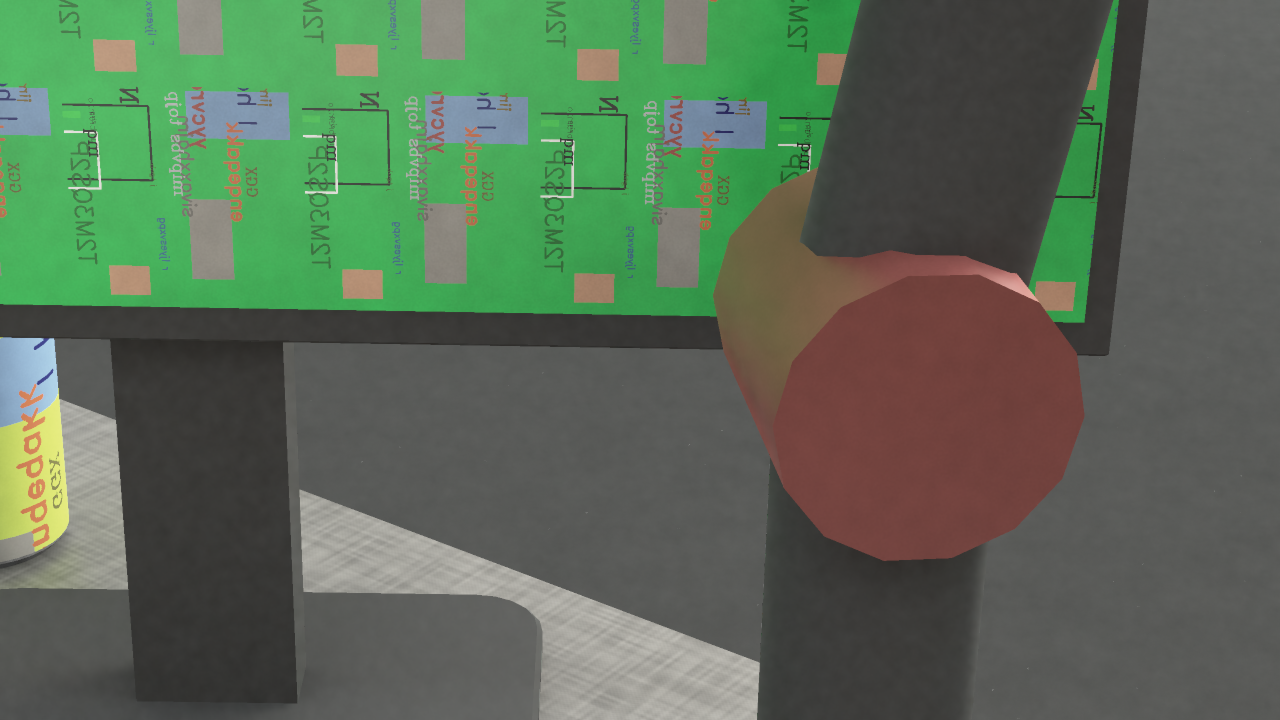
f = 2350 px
How far does the camera sit from the surface at [821, 204]? Answer: That's 59.3 centimetres.
Could you estimate how far the surface at [329, 697] is from the camera? Answer: It's about 81.0 centimetres away.
In terms of depth, which comes first from the camera: the surface at [163, 243] or the surface at [1236, 557]? Answer: The surface at [163, 243] is the nearer one.
How far does the camera sit from the surface at [95, 346]? Answer: Looks like 267.0 centimetres.
I'd like the distance from the camera to the surface at [1009, 51]. Answer: Approximately 55.7 centimetres.
